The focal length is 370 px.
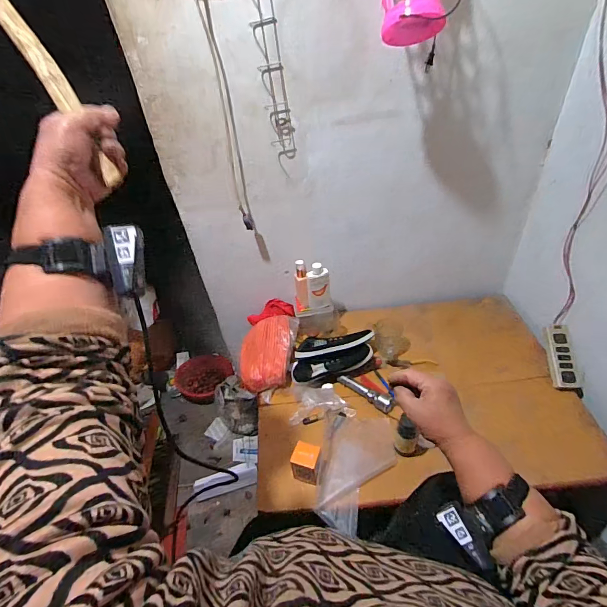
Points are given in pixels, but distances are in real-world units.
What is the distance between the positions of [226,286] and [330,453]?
0.582 meters

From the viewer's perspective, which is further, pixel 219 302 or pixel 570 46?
pixel 219 302

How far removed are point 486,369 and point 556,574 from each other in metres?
0.886

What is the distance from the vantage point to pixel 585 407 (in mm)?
924

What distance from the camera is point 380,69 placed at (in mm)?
827

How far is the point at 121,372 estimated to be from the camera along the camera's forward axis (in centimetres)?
34.8

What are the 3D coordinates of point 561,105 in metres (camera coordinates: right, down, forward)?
(0.642, -0.492, 0.927)

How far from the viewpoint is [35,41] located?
0.411 m

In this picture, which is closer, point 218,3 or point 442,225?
point 218,3

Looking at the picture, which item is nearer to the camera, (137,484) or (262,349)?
(137,484)

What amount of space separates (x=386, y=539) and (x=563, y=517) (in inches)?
17.95

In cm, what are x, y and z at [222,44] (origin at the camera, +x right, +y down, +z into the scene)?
(-16.4, -52.9, 76.7)

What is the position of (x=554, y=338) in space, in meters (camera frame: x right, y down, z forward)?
(0.690, 0.097, 1.019)

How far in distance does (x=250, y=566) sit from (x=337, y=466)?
65.6 cm

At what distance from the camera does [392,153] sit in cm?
96.8

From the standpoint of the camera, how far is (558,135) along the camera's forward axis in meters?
0.953

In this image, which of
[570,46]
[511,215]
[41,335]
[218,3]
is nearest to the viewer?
[41,335]

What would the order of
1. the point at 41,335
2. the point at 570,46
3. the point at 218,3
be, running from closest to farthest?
1. the point at 41,335
2. the point at 218,3
3. the point at 570,46

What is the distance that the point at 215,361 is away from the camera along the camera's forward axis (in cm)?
166.6

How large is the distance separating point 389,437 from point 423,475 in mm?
129

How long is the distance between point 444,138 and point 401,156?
114 mm

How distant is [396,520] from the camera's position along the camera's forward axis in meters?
0.757

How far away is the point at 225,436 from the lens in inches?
56.67
